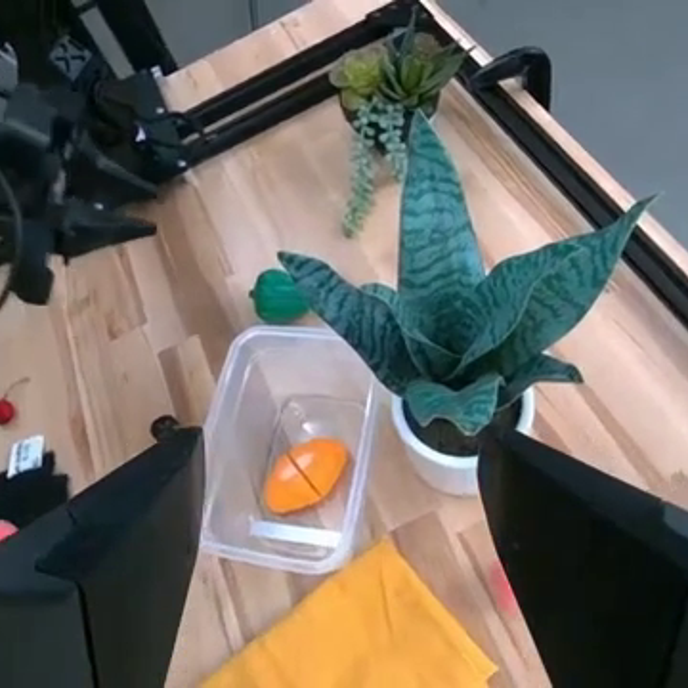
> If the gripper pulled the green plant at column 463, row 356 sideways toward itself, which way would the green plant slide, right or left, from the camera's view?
left
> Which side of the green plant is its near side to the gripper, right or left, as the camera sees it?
left
